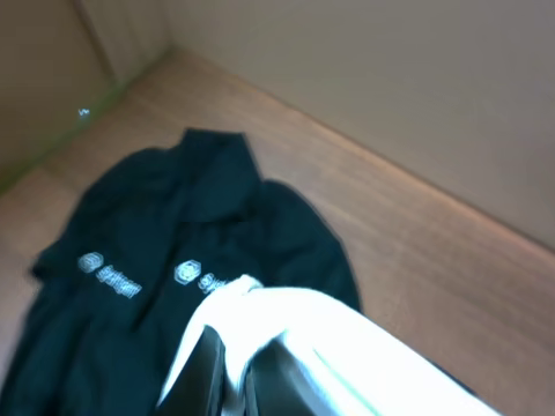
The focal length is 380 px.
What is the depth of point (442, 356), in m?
0.360
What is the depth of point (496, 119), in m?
0.315
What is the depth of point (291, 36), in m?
0.401
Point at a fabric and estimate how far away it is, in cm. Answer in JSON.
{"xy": [183, 224], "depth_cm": 44.5}
